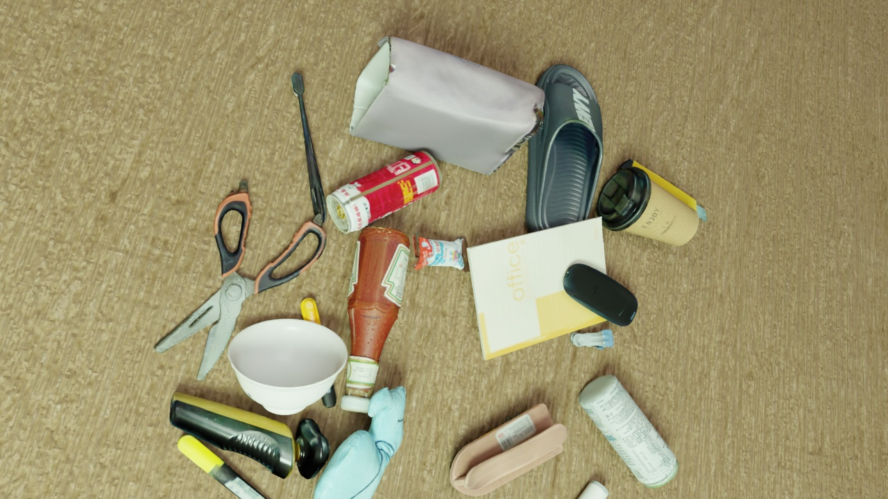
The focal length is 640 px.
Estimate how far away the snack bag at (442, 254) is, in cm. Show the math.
Edges: (413, 251), (464, 252)
True size parallel to the image plane ≈ 6.2 cm
Size in the image = sqrt((464 - 413)^2 + (252 - 251)^2) = 51 px
Depth = focal length * true size / size in the image = 640 * 6.2 / 51 = 77.8 cm
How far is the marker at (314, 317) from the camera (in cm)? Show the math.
Edges: (306, 297), (332, 407)
True size parallel to the image plane ≈ 12.5 cm
Size in the image = sqrt((332 - 306)^2 + (407 - 297)^2) = 113 px
Depth = focal length * true size / size in the image = 640 * 12.5 / 113 = 70.8 cm
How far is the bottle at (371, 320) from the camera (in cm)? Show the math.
Edges: (386, 227), (353, 412)
True size parallel to the image plane ≈ 21.1 cm
Size in the image = sqrt((386 - 353)^2 + (412 - 227)^2) = 188 px
Depth = focal length * true size / size in the image = 640 * 21.1 / 188 = 71.8 cm
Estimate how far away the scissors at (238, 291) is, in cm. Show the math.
Edges: (245, 182), (160, 352)
True size parallel to the image plane ≈ 20.5 cm
Size in the image = sqrt((245 - 160)^2 + (352 - 182)^2) = 190 px
Depth = focal length * true size / size in the image = 640 * 20.5 / 190 = 69.1 cm
